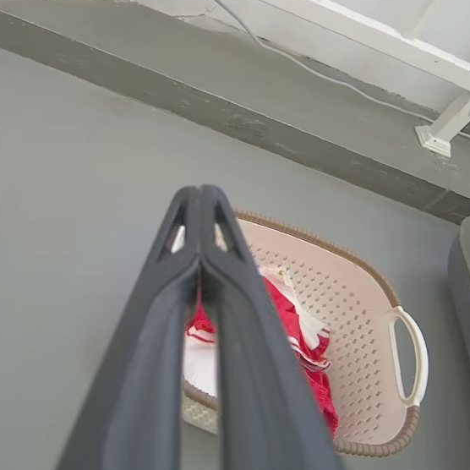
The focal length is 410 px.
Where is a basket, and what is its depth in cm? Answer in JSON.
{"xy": [343, 292], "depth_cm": 53.8}
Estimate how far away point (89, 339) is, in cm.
48.9
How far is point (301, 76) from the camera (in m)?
0.94
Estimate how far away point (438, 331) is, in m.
0.65
